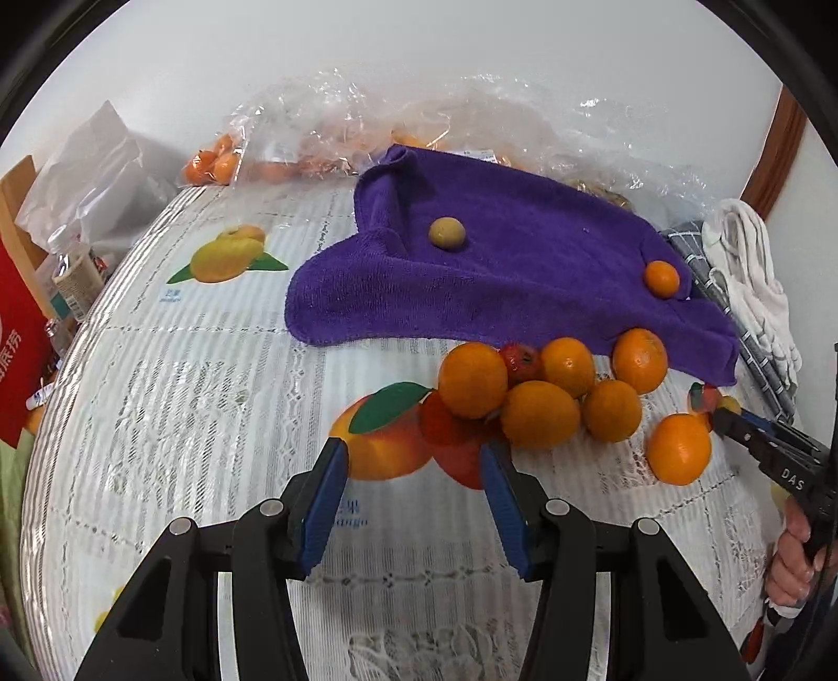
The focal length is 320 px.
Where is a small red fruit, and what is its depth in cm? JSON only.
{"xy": [522, 360], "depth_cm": 15.0}
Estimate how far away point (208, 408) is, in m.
0.128
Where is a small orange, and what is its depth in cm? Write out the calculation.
Position in the image: (472, 372)
Edges: (473, 342), (473, 418)
Size in pixels = 418 - 342 = 76 px
True size ~ 3.3 cm
Depth = focal length * true size / size in pixels = 320 * 3.3 / 76 = 13.9 cm
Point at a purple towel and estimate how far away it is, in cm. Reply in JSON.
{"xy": [551, 261], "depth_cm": 23.6}
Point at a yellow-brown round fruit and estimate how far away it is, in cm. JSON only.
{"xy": [539, 417], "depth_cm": 12.9}
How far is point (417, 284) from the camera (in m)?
0.150
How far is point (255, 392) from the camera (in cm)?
13.7
